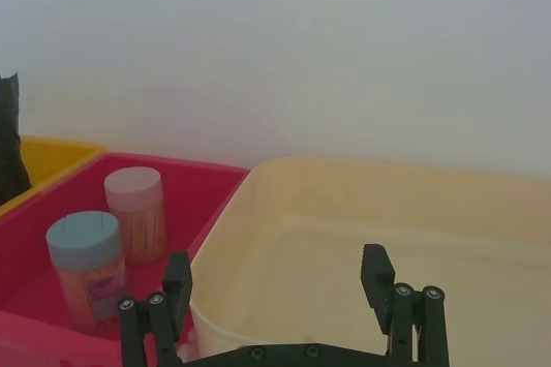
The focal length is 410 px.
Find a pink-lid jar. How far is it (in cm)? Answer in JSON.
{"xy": [132, 212], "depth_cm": 35.2}
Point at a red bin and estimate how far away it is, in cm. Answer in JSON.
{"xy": [21, 347], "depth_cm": 21.9}
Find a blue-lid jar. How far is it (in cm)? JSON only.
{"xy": [86, 266], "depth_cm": 28.0}
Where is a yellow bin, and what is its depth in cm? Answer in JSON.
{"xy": [57, 154], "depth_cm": 47.2}
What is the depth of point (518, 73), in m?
0.330
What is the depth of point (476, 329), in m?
0.301
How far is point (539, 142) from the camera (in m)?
0.348
